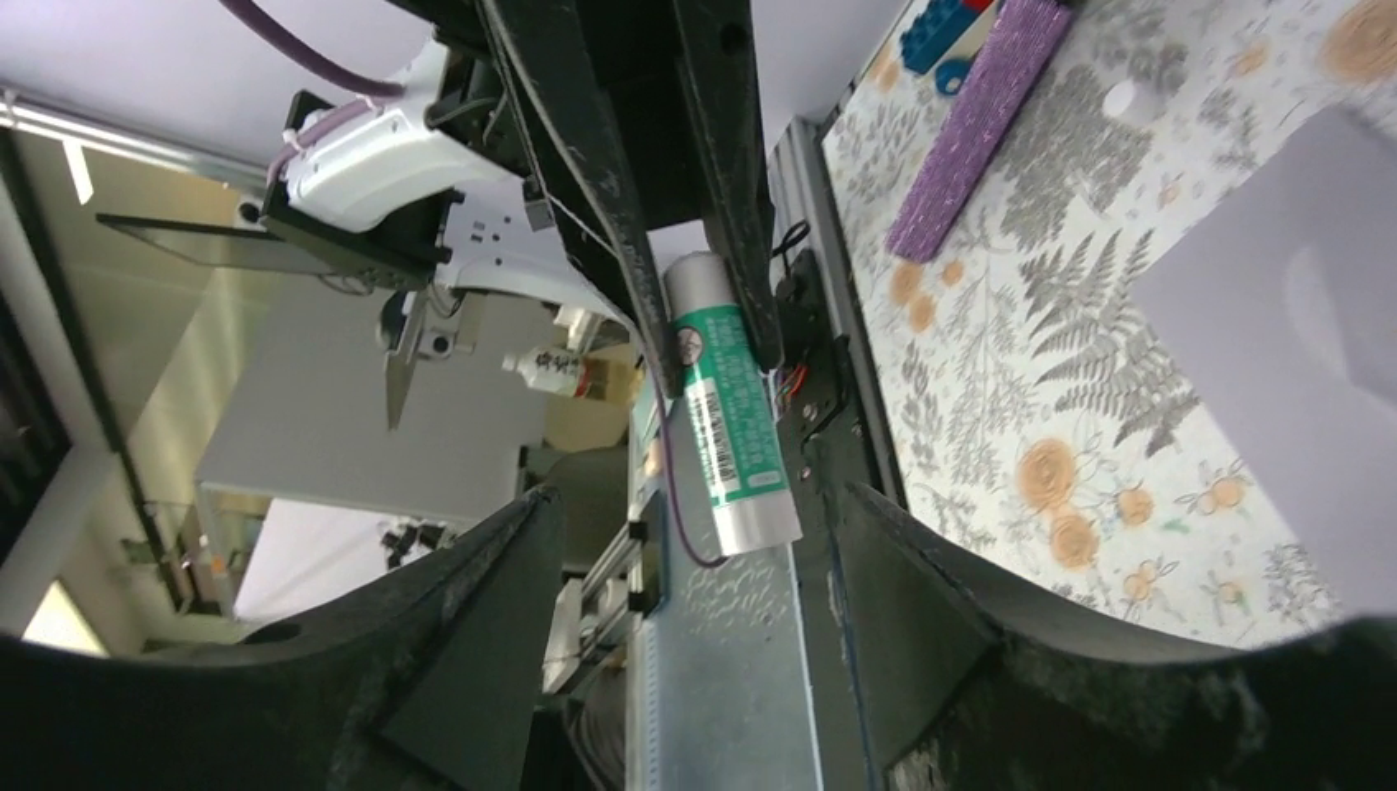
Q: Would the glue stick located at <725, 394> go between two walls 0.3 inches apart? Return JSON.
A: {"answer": false}
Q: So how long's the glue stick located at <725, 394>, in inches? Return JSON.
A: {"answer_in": 2.9}
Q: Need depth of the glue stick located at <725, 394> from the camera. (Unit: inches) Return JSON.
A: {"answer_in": 6.7}
